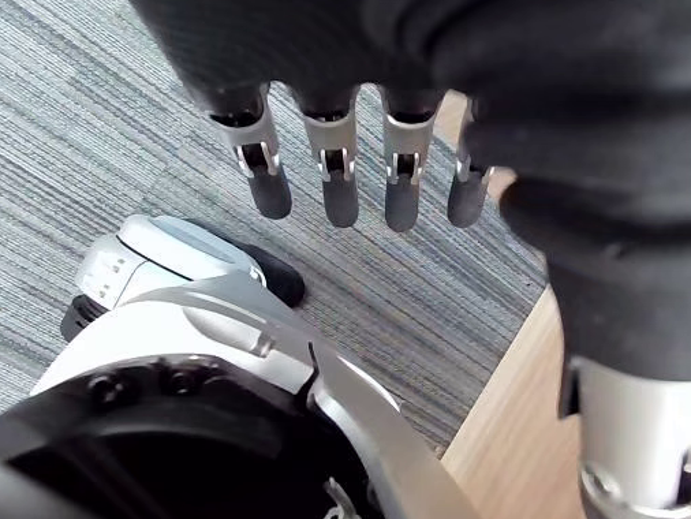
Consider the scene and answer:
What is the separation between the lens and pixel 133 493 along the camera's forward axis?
11.2 centimetres

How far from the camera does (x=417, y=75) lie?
0.06 m

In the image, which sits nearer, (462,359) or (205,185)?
(205,185)

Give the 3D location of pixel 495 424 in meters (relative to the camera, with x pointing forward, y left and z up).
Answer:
(0.622, -0.239, -0.263)

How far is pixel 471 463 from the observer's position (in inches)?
24.09

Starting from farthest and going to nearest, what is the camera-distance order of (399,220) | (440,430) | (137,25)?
(440,430) > (137,25) > (399,220)

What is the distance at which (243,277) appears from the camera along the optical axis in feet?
0.97

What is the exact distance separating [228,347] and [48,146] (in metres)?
0.54

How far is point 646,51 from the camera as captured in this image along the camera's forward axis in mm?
32

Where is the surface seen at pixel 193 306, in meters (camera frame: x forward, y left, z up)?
(0.169, 0.059, -0.019)

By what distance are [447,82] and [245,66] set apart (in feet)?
0.12

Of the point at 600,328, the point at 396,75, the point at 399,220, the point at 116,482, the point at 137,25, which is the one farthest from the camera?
the point at 137,25

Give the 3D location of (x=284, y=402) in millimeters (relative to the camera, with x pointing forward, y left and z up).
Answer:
(144, 21, -50)

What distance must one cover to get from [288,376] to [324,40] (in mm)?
126

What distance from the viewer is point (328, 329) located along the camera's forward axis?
627 mm

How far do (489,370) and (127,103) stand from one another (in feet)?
2.16

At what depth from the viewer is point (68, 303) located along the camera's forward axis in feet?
1.85

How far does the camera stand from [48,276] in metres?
0.56

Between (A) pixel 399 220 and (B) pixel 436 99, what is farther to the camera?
(A) pixel 399 220

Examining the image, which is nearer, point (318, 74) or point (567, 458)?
point (318, 74)

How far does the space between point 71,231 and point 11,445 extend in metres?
0.53

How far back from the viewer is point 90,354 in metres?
0.16

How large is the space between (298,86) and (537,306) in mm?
712
